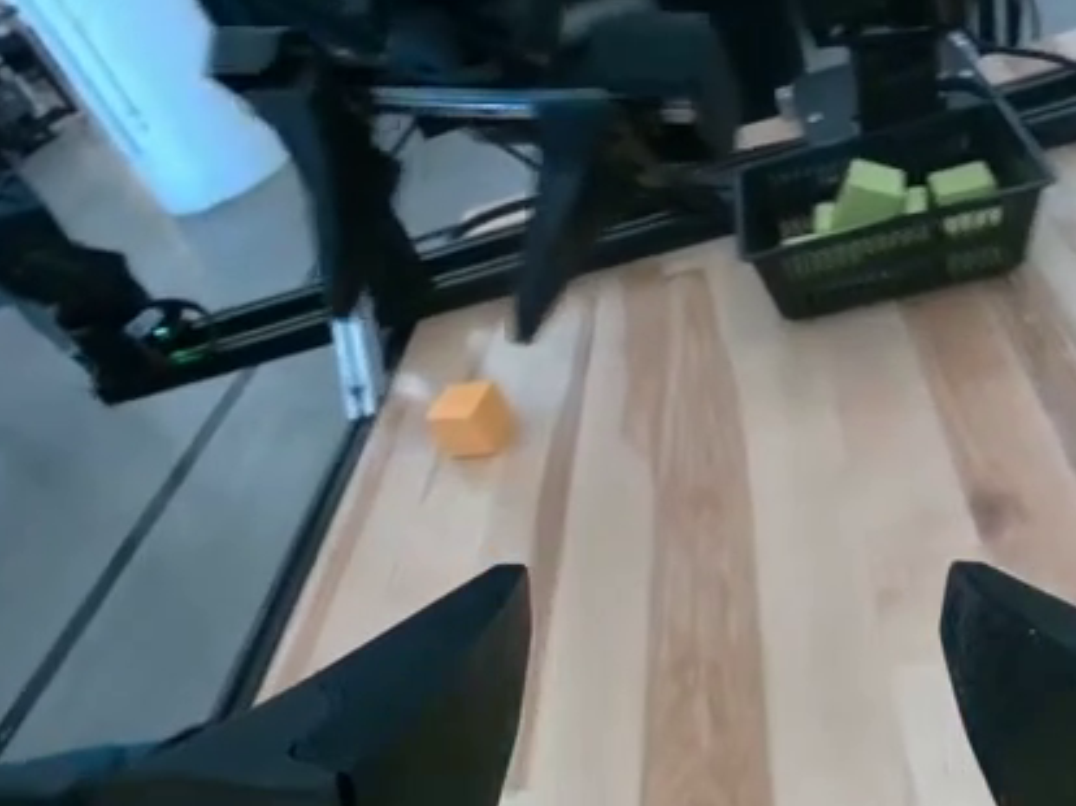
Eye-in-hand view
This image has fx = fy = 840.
**Determine whether the orange block @ (474, 427) is narrower than 2.3 cm.**
no

**How broad is the black bin @ (947, 245) (cm)?**
15 cm

**Work out how far the orange block @ (474, 427) is from the yellow-green block @ (871, 191). Use cm.**
25 cm

